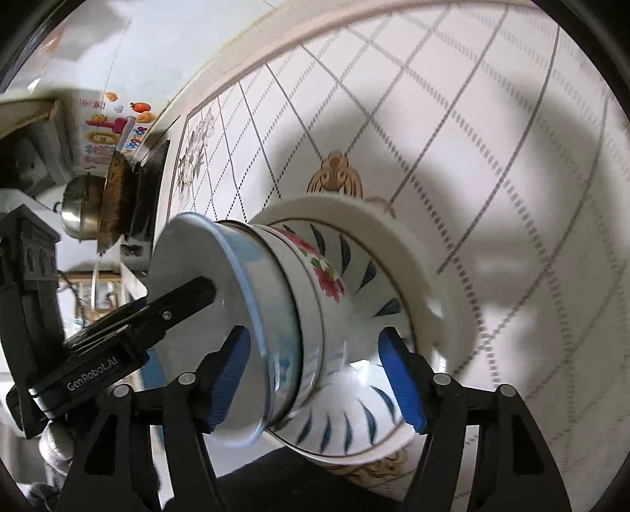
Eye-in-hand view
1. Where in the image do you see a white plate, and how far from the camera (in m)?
(392,256), 0.12 m
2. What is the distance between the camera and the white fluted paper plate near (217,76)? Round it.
no white fluted paper plate in view
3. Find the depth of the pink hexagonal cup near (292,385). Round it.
not in the image
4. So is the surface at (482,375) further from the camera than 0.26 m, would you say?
no
